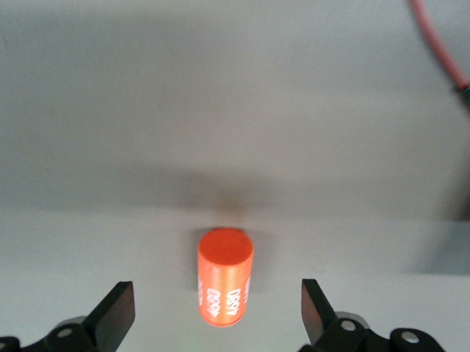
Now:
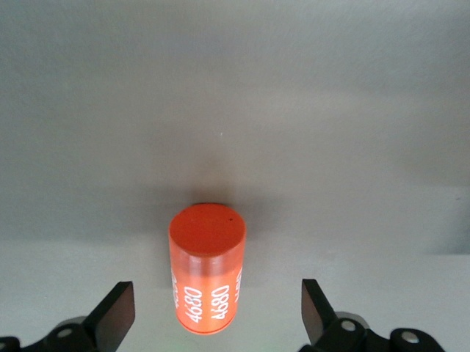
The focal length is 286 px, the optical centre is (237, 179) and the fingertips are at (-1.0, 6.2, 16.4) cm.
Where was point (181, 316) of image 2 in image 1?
[203, 311]
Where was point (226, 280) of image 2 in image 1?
[238, 285]
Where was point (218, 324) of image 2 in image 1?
[231, 319]
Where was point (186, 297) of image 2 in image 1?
[208, 297]
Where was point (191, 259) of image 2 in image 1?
[213, 268]
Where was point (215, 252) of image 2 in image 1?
[231, 264]
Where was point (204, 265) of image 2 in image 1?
[223, 274]
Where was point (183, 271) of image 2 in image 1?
[207, 277]
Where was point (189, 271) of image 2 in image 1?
[212, 277]
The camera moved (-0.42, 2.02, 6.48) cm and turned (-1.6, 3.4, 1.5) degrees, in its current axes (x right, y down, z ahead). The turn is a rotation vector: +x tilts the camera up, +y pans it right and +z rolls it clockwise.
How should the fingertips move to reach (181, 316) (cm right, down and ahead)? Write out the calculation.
Match in image 1: (203, 311)
Lens distortion: small
With the camera's turn undone = (203, 311) rotated by (1.6, -3.4, -1.5) degrees = (190, 304)
Disparity in y = 304 - 316 = -12 px
Pixels from centre = 304 - 179 = 125 px
Depth = (focal length · move down - pixels from centre · move ahead) / disparity = (286 · 2.02 - 125 · 6.48) / (-12) = (577.72 - 810) / (-12) = -232.28 / (-12) = 19.4 cm
Right of the camera ≈ -3.8 cm
Down from the camera ≈ 9.4 cm
Offset = (right, down, depth) - fingertips = (-3.8, 9.4, 19.4) - (-1.0, 6.2, 16.4) = (-2.8, 3.2, 3.0) cm
Would closing now pinch that exact spot? no
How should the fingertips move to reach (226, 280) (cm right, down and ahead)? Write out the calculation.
Match in image 1: (238, 285)
Lens distortion: small
With the camera's turn undone = (238, 285) rotated by (1.6, -3.4, -1.5) degrees = (224, 276)
Disparity in y = 276 - 280 = -4 px, too small to triangulate
Estimated depth ≈ 17.1 cm
Right of the camera = (x - centre x) · depth / focal length = (226 - 237) · 17.1 / 286 = -0.7 cm
Down from the camera = (y - centre y) · depth / focal length = (280 - 179) · 17.1 / 286 = 6.0 cm
Offset = (right, down, depth) - fingertips = (-0.7, 6.0, 17.1) - (-1.0, 6.2, 16.4) = (0.3, -0.2, 0.7) cm
Would closing now pinch that exact spot? maybe
